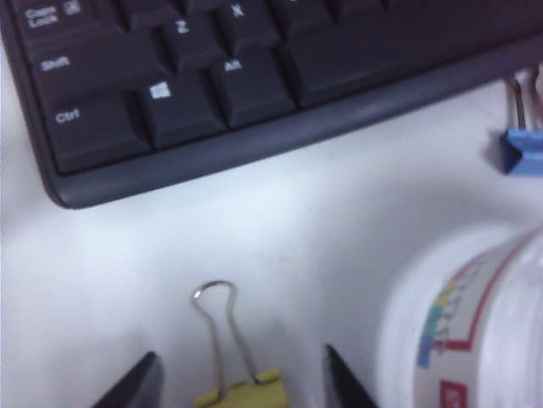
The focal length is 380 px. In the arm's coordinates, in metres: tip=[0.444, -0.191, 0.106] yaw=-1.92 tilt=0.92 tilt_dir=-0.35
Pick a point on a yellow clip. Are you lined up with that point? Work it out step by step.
Yellow clip: at (266, 393)
Where the gripper would land if it went straight down: (247, 362)
Error right in the picture ≈ 0.006 m
Error up in the picture ≈ -0.007 m
Picture right, in the arm's axes = (cos(yaw), sin(yaw)) = (cos(-1.92), sin(-1.92)) = (-0.342, -0.940)
Picture up, in the arm's axes = (-sin(yaw), cos(yaw)) = (0.940, -0.342)
Move = error right · picture right + error up · picture up = 0.006 · (-0.342, -0.940) + (-0.007) · (0.940, -0.342) = (-0.009, -0.003) m
Target = tip + move = (0.444, -0.191) + (-0.009, -0.003) = (0.435, -0.194) m
Length of the move = √((-0.009)² + (-0.003)²) = 0.009 m
Lined up (within 0.02 m)? 0.009 < 0.02, so yes
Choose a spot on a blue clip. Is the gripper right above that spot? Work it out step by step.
Blue clip: at (521, 144)
Where the gripper would land if it went straight down: (247, 362)
Error right in the picture ≈ 0.093 m
Error up in the picture ≈ 0.073 m
Picture right, in the arm's axes = (cos(yaw), sin(yaw)) = (cos(-1.92), sin(-1.92)) = (-0.342, -0.940)
Picture up, in the arm's axes = (-sin(yaw), cos(yaw)) = (0.940, -0.342)
Move = error right · picture right + error up · picture up = 0.093 · (-0.342, -0.940) + 0.073 · (0.940, -0.342) = (0.037, -0.112) m
Target = tip + move = (0.444, -0.191) + (0.037, -0.112) = (0.481, -0.303) m
Length of the move = √(0.037² + (-0.112)²) = 0.118 m
Lined up (within 0.02 m)? 0.118 ≥ 0.02, so no
